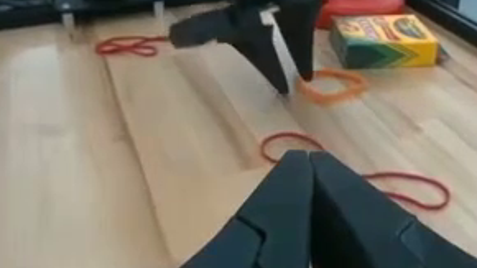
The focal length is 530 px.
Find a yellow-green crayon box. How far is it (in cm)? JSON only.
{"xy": [377, 41], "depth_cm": 53.7}
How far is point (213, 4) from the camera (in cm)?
69.8
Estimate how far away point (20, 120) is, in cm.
45.2
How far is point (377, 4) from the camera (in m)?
0.633
